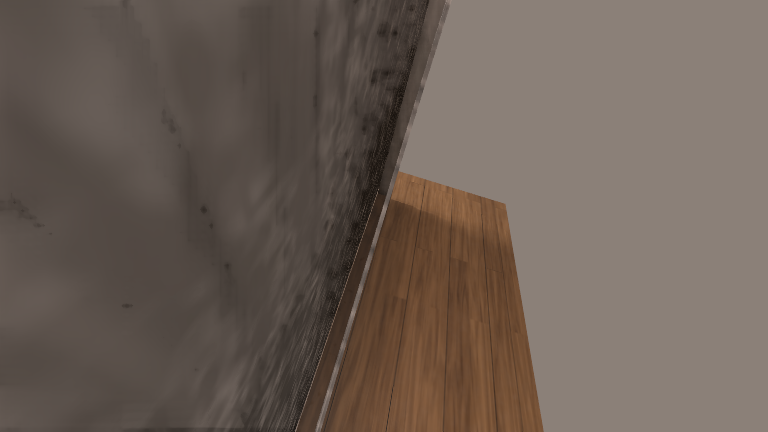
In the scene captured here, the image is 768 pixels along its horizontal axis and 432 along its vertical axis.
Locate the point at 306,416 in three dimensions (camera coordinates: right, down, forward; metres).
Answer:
(-0.356, 0.922, 1.248)

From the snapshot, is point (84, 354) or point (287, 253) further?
point (287, 253)

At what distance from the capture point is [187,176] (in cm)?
11.0

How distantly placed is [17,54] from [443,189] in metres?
2.639

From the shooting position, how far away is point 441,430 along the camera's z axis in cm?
132.2

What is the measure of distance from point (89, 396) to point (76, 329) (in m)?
0.032

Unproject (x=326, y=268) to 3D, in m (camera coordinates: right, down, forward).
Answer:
(-0.127, 0.116, 0.599)

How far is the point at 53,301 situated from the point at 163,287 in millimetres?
41

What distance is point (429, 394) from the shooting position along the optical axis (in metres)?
1.414

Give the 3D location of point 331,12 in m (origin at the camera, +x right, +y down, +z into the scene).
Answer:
(-0.040, -0.153, 0.204)

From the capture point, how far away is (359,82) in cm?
36.9

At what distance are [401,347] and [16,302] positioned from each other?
165.5 cm

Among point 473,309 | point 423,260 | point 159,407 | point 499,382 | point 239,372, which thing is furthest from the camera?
point 423,260

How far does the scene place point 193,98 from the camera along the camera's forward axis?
10.2cm

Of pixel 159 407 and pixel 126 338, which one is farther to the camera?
pixel 159 407

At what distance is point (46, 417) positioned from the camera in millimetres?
83

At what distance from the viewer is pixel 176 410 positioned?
0.156 m

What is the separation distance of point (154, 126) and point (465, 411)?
1.741 metres

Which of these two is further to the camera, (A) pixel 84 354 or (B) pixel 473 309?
(B) pixel 473 309

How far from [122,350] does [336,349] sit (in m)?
1.522

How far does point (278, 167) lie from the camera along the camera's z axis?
0.637 feet

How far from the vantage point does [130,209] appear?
0.295 feet

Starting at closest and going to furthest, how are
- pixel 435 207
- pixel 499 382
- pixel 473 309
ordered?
1. pixel 499 382
2. pixel 473 309
3. pixel 435 207
